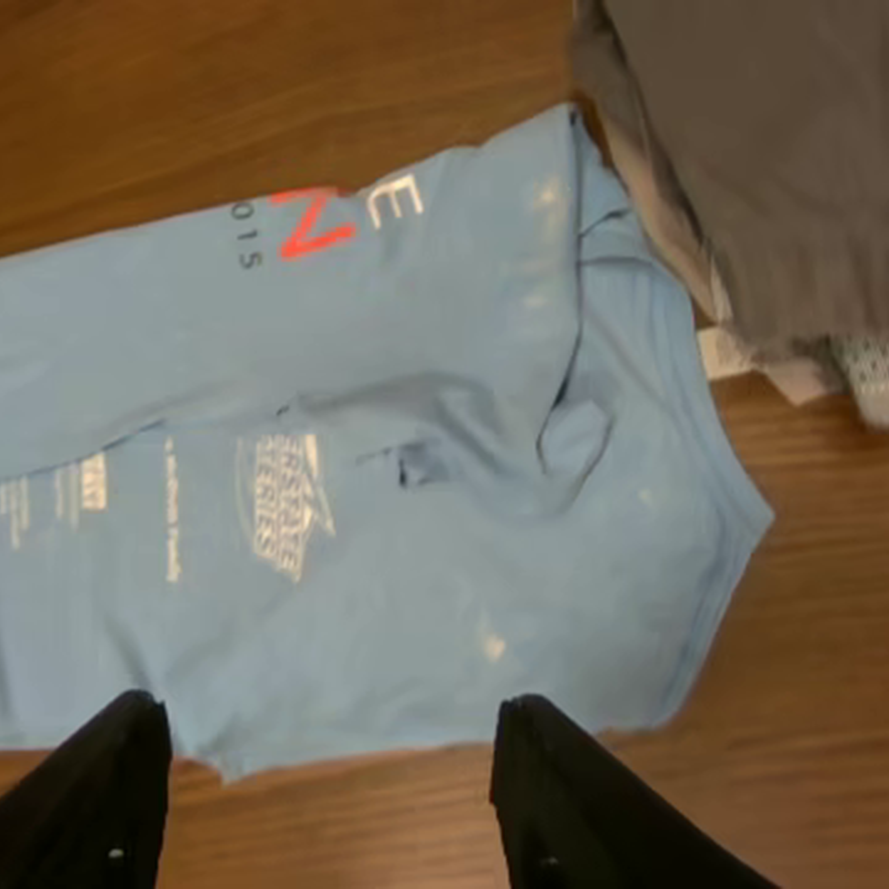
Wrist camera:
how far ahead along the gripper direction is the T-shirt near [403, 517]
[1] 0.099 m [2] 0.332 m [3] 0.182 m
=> 2
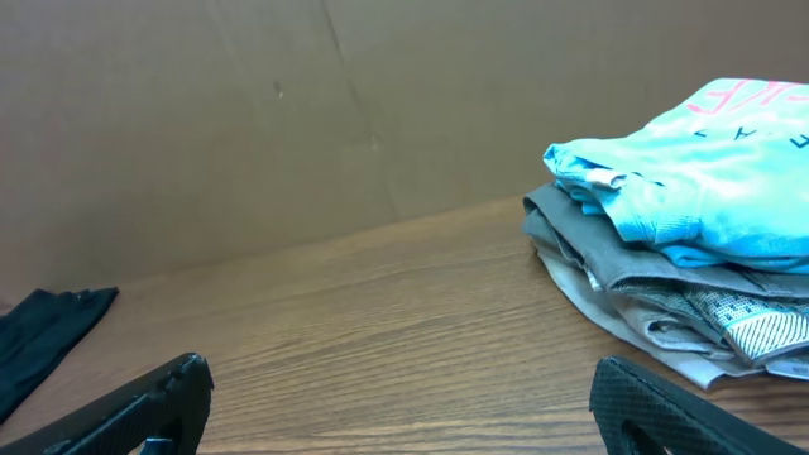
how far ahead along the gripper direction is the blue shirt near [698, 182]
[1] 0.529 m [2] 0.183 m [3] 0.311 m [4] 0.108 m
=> 2
